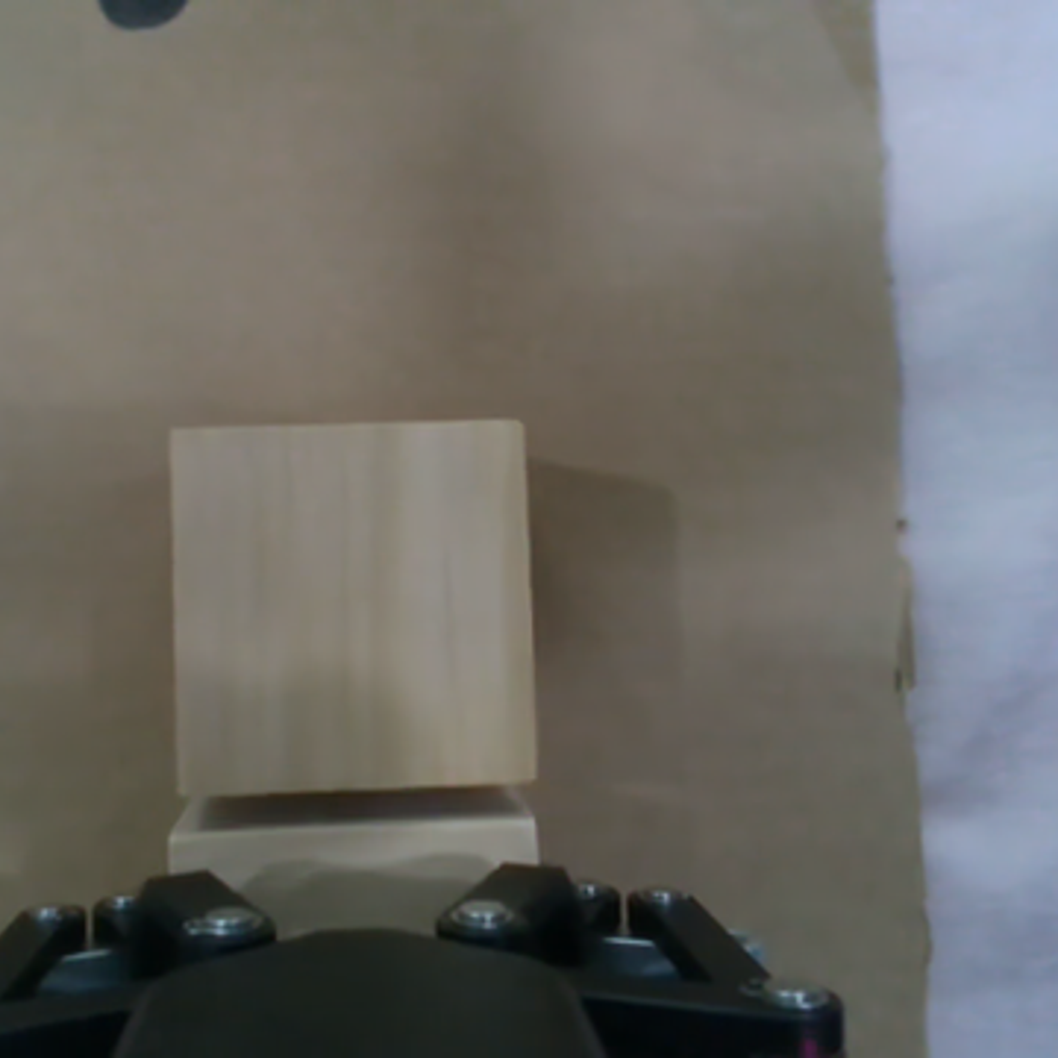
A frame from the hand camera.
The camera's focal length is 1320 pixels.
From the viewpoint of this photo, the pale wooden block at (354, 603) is 219 mm away.
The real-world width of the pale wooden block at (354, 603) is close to 59 mm.
